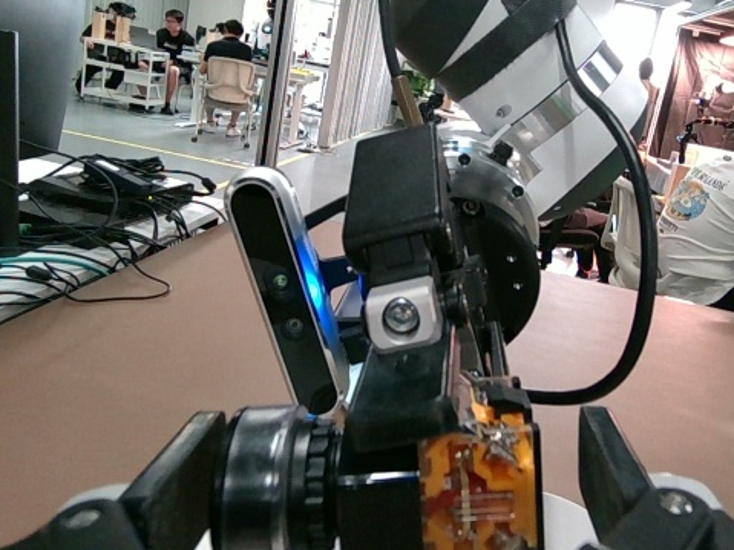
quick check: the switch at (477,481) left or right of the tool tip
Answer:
Right
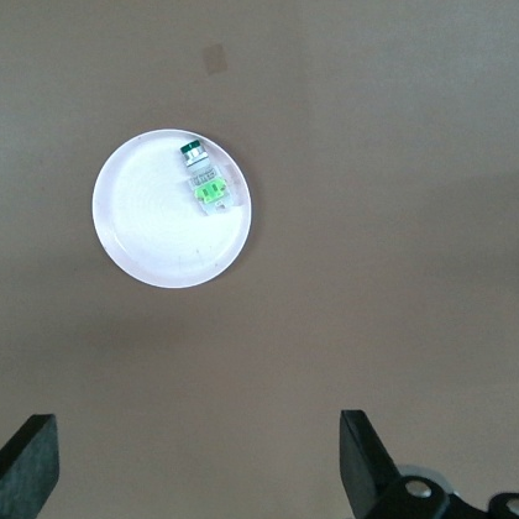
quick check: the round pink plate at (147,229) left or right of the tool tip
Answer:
Left
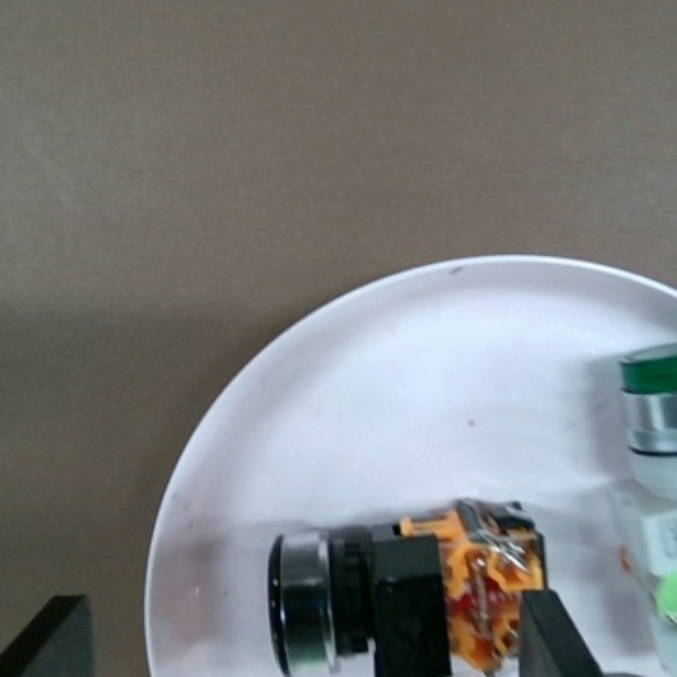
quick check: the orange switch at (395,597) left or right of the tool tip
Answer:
Right
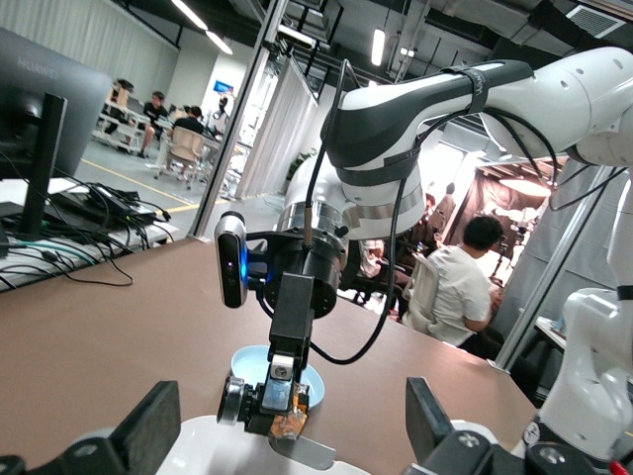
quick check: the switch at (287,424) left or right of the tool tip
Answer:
Left
